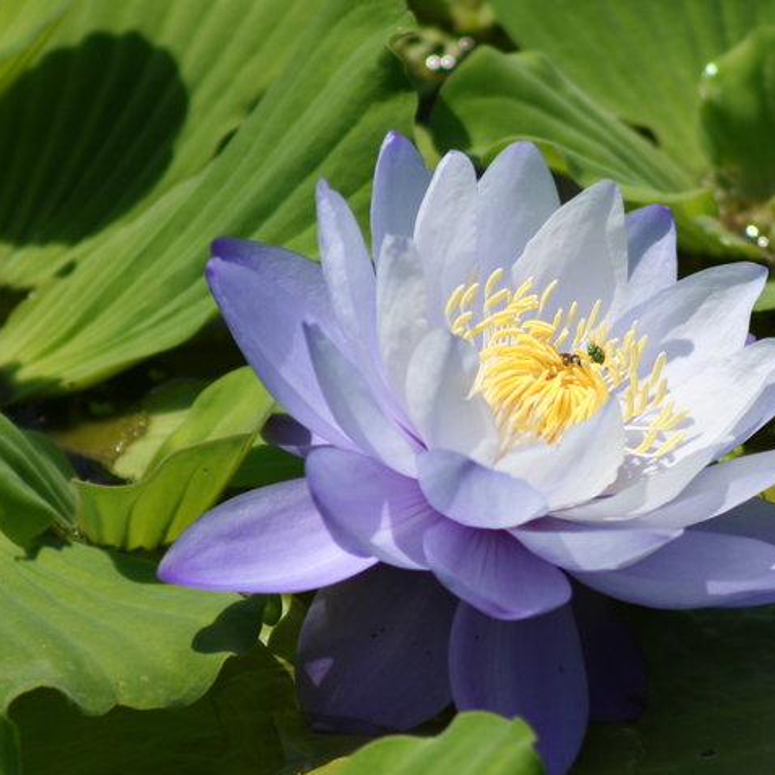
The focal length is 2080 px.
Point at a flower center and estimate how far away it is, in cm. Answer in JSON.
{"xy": [560, 367], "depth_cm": 44.9}
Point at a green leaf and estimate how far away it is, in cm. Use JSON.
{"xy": [42, 618], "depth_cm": 44.9}
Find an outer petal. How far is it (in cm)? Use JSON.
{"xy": [732, 563], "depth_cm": 42.1}
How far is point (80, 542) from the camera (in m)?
0.48
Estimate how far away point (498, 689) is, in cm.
42.6
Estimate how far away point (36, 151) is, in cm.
57.8
